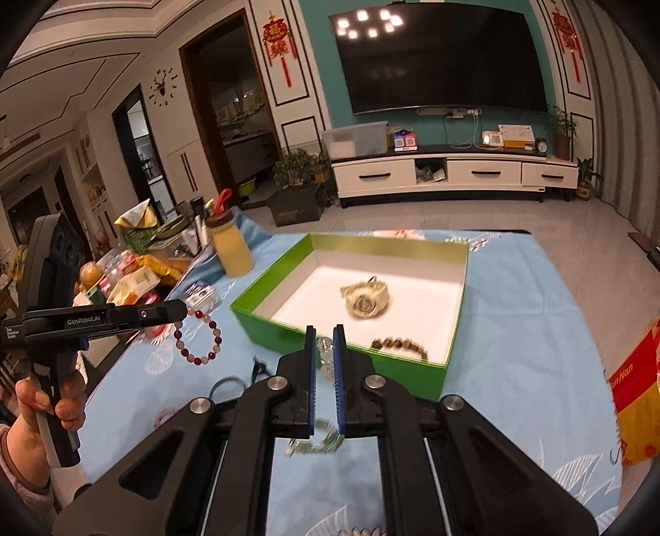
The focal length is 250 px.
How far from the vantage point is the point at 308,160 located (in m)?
1.916

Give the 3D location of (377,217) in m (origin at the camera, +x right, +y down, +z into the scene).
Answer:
(0.352, -0.348, 1.710)

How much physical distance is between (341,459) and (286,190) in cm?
201.2

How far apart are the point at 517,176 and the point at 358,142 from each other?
1214 millimetres

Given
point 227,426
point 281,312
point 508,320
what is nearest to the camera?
point 227,426

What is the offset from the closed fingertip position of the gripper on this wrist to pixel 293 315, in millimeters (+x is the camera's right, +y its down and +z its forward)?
(-51, 36, 260)

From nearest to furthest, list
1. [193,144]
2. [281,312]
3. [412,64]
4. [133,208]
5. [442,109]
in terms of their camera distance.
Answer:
[281,312] → [133,208] → [412,64] → [442,109] → [193,144]

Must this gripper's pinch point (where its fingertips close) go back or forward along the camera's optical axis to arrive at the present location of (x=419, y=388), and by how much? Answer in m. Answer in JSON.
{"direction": "forward", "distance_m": 0.084}

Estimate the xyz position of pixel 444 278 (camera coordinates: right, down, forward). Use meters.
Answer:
(0.183, 0.016, 0.362)

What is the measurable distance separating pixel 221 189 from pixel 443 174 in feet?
7.397

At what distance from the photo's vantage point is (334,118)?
1848mm

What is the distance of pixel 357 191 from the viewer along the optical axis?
72.76 inches

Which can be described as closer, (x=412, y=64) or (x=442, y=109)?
(x=412, y=64)

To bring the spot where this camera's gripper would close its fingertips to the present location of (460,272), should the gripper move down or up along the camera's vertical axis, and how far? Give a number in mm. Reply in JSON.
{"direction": "up", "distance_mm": 30}

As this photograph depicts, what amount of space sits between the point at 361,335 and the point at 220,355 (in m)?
0.213

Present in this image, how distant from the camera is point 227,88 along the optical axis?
3.219 metres

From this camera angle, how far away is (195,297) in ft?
1.454

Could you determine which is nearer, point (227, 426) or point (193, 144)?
point (227, 426)

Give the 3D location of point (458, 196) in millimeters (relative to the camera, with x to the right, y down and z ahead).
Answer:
(994, -541, 1666)

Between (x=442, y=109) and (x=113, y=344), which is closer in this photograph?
(x=113, y=344)

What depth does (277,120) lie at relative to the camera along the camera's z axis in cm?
194.7

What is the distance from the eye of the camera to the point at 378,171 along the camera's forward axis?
5.589ft

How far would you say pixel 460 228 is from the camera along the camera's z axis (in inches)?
54.15

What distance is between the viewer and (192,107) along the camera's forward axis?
202.6 cm

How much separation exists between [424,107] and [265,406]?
210.7 cm

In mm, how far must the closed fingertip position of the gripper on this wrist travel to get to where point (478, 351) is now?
229

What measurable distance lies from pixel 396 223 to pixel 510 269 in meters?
1.281
